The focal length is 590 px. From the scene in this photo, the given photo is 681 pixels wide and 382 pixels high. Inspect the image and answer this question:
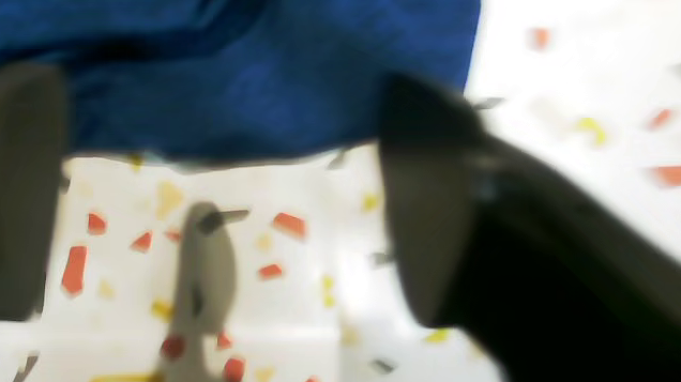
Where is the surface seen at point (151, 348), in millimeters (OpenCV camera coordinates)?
(-72, 60, 216)

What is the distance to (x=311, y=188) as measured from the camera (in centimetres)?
21.7

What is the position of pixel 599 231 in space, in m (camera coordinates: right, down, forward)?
(0.028, 0.004, 0.073)

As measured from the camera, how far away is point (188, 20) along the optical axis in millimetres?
201

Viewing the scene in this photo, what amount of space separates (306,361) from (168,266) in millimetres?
61

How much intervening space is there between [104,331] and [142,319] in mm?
16

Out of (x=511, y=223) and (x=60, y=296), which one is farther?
(x=60, y=296)

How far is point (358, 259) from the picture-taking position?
0.22 meters

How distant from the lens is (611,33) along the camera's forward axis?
21.6 cm

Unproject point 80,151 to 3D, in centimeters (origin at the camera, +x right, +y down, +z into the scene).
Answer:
(-10.0, -1.5, 21.3)

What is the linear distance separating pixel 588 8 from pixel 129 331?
19.9 centimetres

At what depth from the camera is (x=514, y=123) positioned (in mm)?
217

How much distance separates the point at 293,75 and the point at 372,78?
0.03m

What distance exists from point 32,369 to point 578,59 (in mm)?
227

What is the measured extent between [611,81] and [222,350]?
0.16m

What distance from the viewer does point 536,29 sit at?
215 millimetres

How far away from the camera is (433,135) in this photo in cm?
9.3

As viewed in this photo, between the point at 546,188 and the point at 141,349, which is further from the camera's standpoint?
the point at 141,349

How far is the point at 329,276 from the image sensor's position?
21.7 centimetres

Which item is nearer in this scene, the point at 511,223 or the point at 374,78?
the point at 511,223

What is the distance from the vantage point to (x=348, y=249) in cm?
21.8
